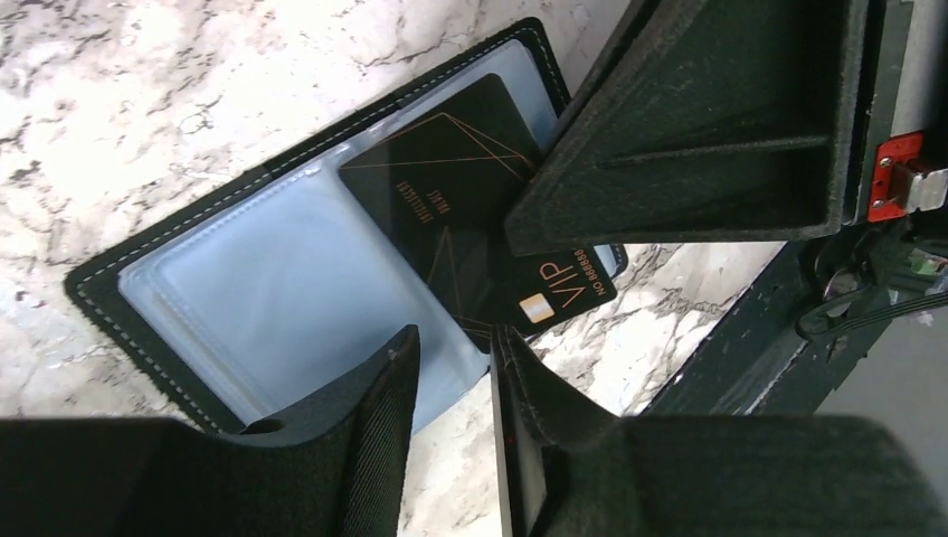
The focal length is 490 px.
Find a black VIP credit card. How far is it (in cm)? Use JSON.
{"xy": [436, 184], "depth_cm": 14.2}
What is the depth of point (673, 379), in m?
0.24
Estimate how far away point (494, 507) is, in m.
0.21
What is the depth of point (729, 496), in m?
0.03
